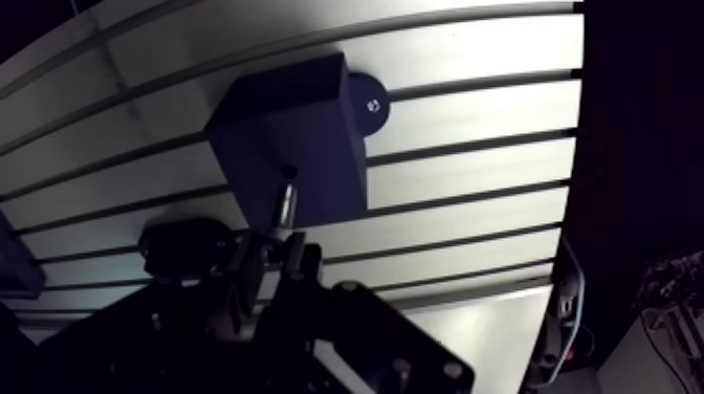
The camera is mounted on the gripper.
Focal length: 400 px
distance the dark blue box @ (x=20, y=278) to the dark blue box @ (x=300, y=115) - 0.432 m
